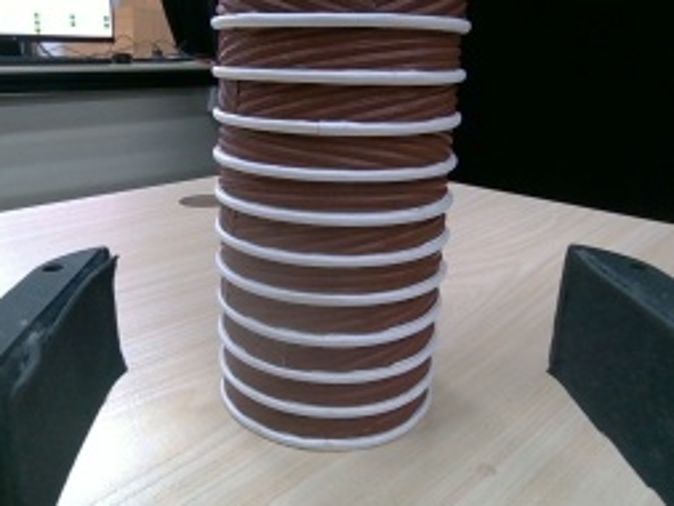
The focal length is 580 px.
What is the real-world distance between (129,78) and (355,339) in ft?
4.358

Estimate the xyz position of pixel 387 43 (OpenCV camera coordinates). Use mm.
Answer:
(14, -61, 169)

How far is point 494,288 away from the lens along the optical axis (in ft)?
1.185

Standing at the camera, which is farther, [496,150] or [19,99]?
[19,99]

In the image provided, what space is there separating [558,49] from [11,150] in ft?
4.078

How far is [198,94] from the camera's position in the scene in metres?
1.751

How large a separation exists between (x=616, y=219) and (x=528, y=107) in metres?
0.337

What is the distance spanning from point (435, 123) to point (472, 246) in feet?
0.885

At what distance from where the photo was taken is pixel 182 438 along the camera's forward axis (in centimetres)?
20.8

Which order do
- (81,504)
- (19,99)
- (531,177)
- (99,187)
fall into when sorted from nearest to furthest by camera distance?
(81,504) → (531,177) → (19,99) → (99,187)

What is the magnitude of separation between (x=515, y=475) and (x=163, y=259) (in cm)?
26.1

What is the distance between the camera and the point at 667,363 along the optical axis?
8.1 cm

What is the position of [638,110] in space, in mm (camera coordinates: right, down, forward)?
(369, -176, 746)

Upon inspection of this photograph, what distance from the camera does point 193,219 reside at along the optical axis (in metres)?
0.473

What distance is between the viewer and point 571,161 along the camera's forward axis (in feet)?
2.639

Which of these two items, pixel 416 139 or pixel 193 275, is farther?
pixel 193 275

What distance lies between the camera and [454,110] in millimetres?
198

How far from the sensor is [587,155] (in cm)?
79.1

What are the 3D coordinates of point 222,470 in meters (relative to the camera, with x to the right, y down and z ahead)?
(-0.039, 0.074, 0.194)

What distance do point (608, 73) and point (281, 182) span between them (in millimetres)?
705

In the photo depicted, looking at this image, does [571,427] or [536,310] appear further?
[536,310]

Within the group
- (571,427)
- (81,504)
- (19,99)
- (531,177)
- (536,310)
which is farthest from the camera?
(19,99)

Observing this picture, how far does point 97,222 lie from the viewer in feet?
1.497
